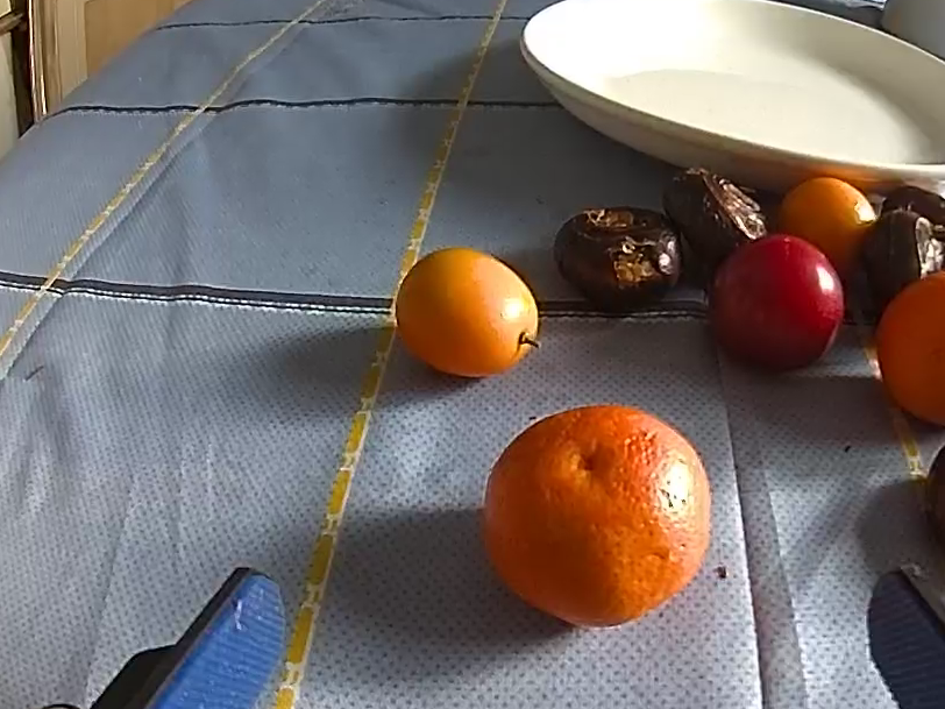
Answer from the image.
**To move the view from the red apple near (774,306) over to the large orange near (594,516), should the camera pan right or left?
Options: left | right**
left

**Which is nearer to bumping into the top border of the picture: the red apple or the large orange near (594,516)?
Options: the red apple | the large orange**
the red apple

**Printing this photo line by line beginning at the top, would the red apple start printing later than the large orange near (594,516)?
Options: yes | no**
no

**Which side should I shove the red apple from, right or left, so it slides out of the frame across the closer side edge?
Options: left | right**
left

